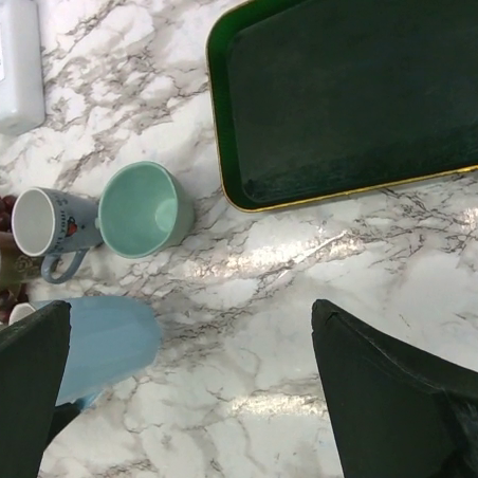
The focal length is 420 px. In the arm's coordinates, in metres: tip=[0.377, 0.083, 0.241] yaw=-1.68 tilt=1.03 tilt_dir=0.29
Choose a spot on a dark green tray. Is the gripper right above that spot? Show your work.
Dark green tray: at (346, 95)
Going straight down, the gripper lands at: (348, 287)
Gap right in the picture ≈ 0.006 m
Gap up in the picture ≈ 0.155 m
Picture right, in the arm's axes = (cos(yaw), sin(yaw)) = (cos(-1.68), sin(-1.68)) = (-0.109, -0.994)
Picture up, in the arm's axes = (-sin(yaw), cos(yaw)) = (0.994, -0.109)
Move = gap right * picture right + gap up * picture up = 0.006 * (-0.109, -0.994) + 0.155 * (0.994, -0.109) = (0.153, -0.023) m
Goal = tip + move = (0.377, 0.083) + (0.153, -0.023) = (0.530, 0.060) m
Distance to move = sqrt(0.153^2 + (-0.023)^2) = 0.155 m
Lined up (within 0.02 m)? 0.155 >= 0.02, so no
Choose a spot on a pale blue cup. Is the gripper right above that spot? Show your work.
Pale blue cup: at (115, 333)
Going straight down, the gripper lands at: (348, 287)
Gap right in the picture ≈ -0.163 m
Gap up in the picture ≈ -0.035 m
Picture right, in the arm's axes = (cos(yaw), sin(yaw)) = (cos(-1.68), sin(-1.68)) = (-0.109, -0.994)
Picture up, in the arm's axes = (-sin(yaw), cos(yaw)) = (0.994, -0.109)
Move = gap right * picture right + gap up * picture up = -0.163 * (-0.109, -0.994) + (-0.035) * (0.994, -0.109) = (-0.017, 0.166) m
Goal = tip + move = (0.377, 0.083) + (-0.017, 0.166) = (0.360, 0.249) m
Distance to move = sqrt((-0.017)^2 + 0.166^2) = 0.167 m
Lined up (within 0.02 m)? 0.167 >= 0.02, so no
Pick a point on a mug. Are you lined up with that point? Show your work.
Mug: at (63, 217)
Going straight down, the gripper lands at: (348, 287)
Gap right in the picture ≈ -0.248 m
Gap up in the picture ≈ 0.069 m
Picture right, in the arm's axes = (cos(yaw), sin(yaw)) = (cos(-1.68), sin(-1.68)) = (-0.109, -0.994)
Picture up, in the arm's axes = (-sin(yaw), cos(yaw)) = (0.994, -0.109)
Move = gap right * picture right + gap up * picture up = -0.248 * (-0.109, -0.994) + 0.069 * (0.994, -0.109) = (0.096, 0.239) m
Goal = tip + move = (0.377, 0.083) + (0.096, 0.239) = (0.473, 0.322) m
Distance to move = sqrt(0.096^2 + 0.239^2) = 0.258 m
Lined up (within 0.02 m)? 0.258 >= 0.02, so no
